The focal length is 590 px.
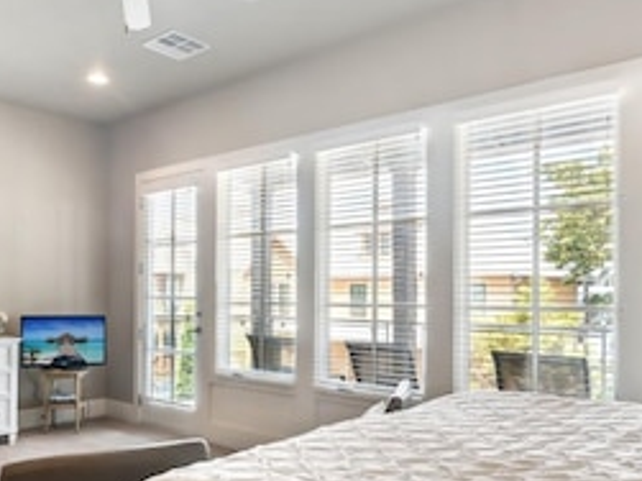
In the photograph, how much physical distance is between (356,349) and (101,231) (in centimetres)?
315

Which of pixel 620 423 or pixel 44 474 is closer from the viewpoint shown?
pixel 44 474

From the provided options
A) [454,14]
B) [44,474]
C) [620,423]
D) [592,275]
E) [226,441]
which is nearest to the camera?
[44,474]

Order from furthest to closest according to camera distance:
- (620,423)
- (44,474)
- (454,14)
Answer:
(454,14)
(620,423)
(44,474)

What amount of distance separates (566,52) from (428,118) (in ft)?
2.61

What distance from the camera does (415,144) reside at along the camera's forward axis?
390cm

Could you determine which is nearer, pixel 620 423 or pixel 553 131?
pixel 620 423

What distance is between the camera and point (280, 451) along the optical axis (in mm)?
1483

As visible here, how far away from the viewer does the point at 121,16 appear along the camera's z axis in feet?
12.2

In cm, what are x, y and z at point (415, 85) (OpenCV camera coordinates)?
(54, -92, 390)

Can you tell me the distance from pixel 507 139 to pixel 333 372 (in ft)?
6.10

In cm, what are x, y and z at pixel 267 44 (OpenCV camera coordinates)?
(-41, -129, 420)

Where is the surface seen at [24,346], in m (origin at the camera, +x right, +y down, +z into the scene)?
(-2.64, 0.96, 4.87)

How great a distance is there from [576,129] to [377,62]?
1.36 metres

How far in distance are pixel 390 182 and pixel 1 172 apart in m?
3.49

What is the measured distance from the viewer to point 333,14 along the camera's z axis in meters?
3.80

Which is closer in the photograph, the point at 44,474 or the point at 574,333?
the point at 44,474

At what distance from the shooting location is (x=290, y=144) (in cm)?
445

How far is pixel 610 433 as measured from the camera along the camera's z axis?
1916 mm

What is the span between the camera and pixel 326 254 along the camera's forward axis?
14.0 feet

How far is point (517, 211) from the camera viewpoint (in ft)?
11.3

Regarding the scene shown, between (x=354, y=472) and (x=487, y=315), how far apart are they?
2333mm

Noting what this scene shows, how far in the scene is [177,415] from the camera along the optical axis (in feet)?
16.4
